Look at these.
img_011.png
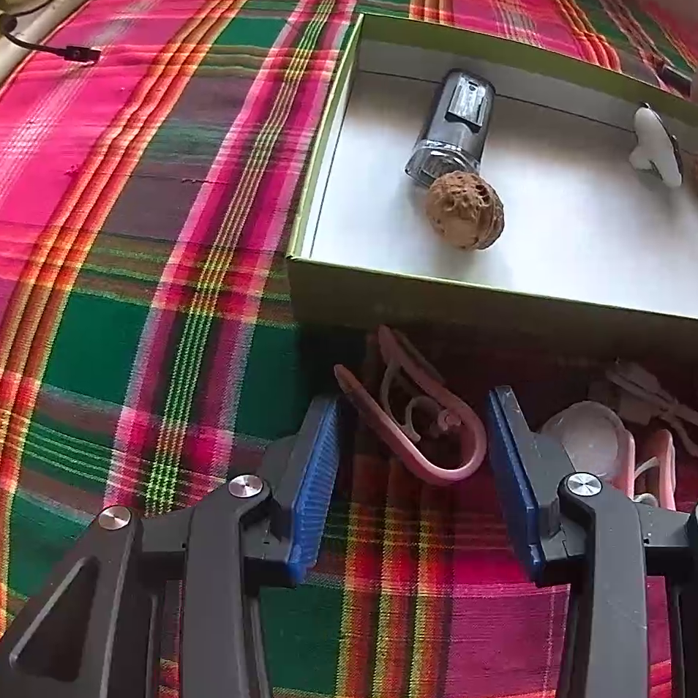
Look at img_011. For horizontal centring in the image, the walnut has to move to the left.
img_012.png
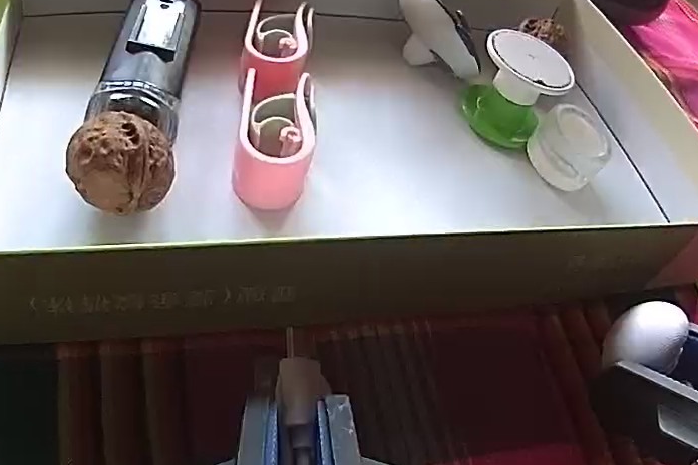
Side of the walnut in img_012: left.
